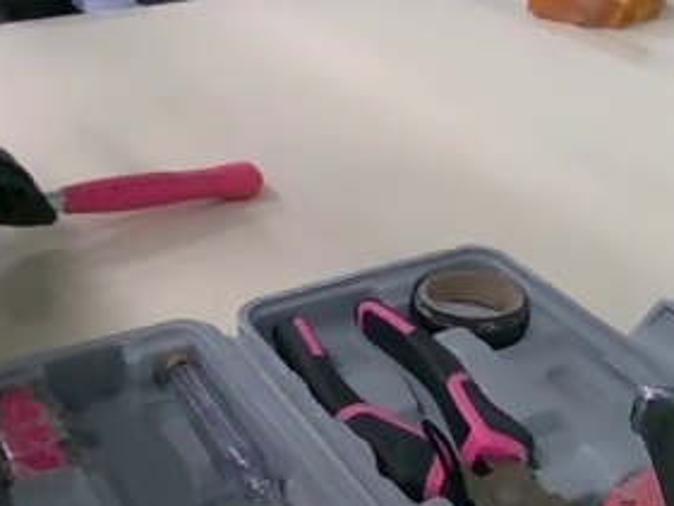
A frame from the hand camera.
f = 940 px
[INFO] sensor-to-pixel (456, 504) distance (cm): 27
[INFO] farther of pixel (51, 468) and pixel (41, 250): pixel (41, 250)
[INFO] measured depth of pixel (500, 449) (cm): 28
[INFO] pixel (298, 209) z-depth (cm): 45
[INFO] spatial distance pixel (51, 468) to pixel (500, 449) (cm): 13
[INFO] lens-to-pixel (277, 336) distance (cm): 33
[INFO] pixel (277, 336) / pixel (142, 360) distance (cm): 5
